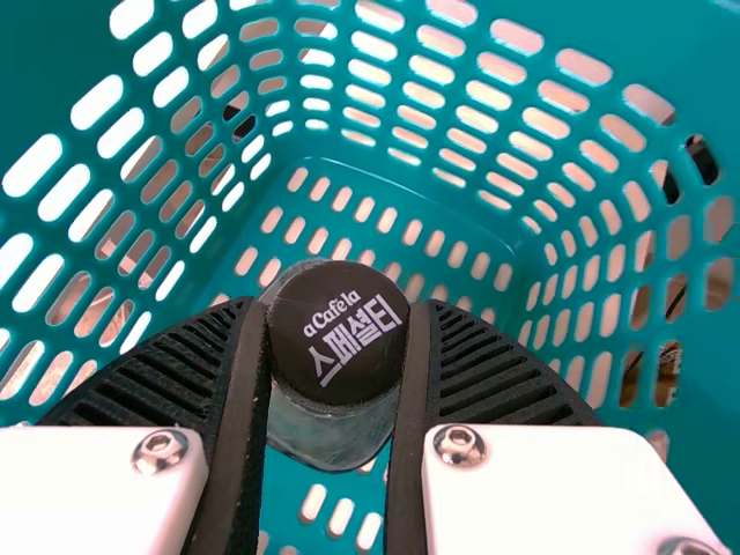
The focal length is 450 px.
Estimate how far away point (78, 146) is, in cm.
16.9
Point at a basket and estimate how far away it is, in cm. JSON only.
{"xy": [527, 161], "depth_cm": 26.1}
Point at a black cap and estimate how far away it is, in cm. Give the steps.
Location: (338, 317)
Endpoints: (338, 261), (338, 406)
Span in the image = 406 - 261 = 145 px
True span: about 3.8 cm
Depth = focal length * true span / span in the image = 450 * 3.8 / 145 = 11.8 cm
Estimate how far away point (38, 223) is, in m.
0.167
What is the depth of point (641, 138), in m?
0.216
